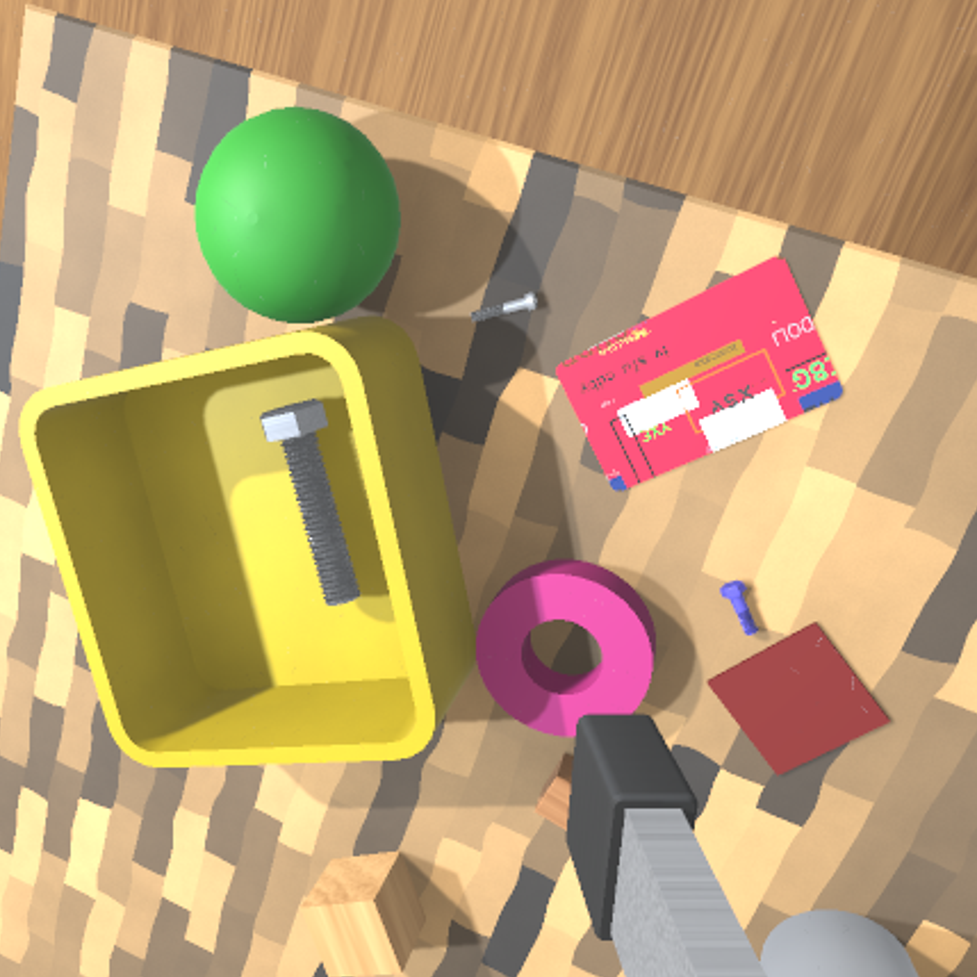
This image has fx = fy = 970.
What lateral offset do the fingertips have to make up to be aligned with the tile @ (798, 700)? Measure in millimeters. Tell me briefly.
177 millimetres to the right, more or less.

What lateral offset do the fingertips have to make up to be aligned with the bolt @ (506, 308)? Measure in millimeters. Tell me briefly.
64 millimetres to the right, more or less.

What lateral offset do the fingertips have to make up to be aligned with the bin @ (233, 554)? Measure in millimeters. Tell me briefly.
48 millimetres to the left, more or less.

What lateral offset do the fingertips have to make up to be aligned with the roll of tape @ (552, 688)? Measure in millimeters. Tell me briefly.
86 millimetres to the right, more or less.

